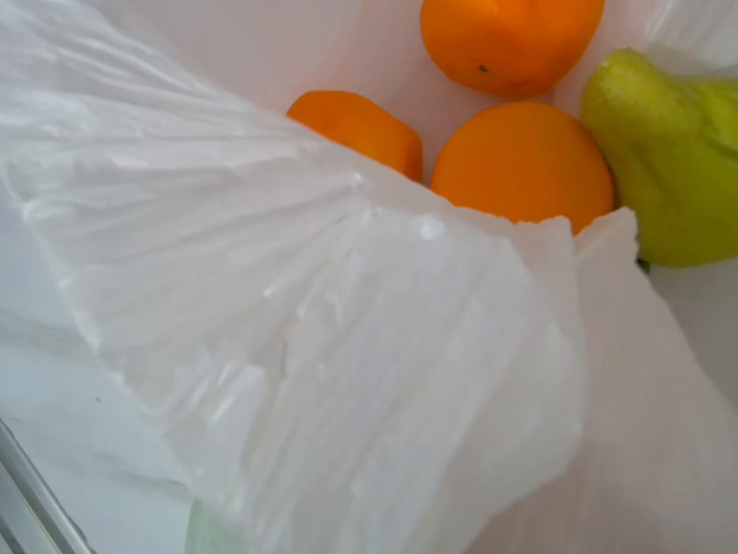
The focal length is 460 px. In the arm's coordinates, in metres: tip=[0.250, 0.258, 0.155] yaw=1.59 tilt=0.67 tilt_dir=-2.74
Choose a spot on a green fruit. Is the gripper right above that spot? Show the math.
Green fruit: at (714, 148)
Going straight down, the gripper lands at: (441, 389)
Gap right in the image ≈ 0.101 m
Gap up in the image ≈ 0.085 m
Image right, in the arm's axes = (cos(yaw), sin(yaw)) = (cos(1.59), sin(1.59)) = (-0.019, 1.000)
Image up, in the arm's axes = (-sin(yaw), cos(yaw)) = (-1.000, -0.019)
Move = gap right * image right + gap up * image up = 0.101 * (-0.019, 1.000) + 0.085 * (-1.000, -0.019) = (-0.087, 0.099) m
Target = tip + move = (0.250, 0.258) + (-0.087, 0.099) = (0.163, 0.357) m
Distance to move = sqrt((-0.087)^2 + 0.099^2) = 0.132 m
Lined up (within 0.02 m)? 0.132 >= 0.02, so no
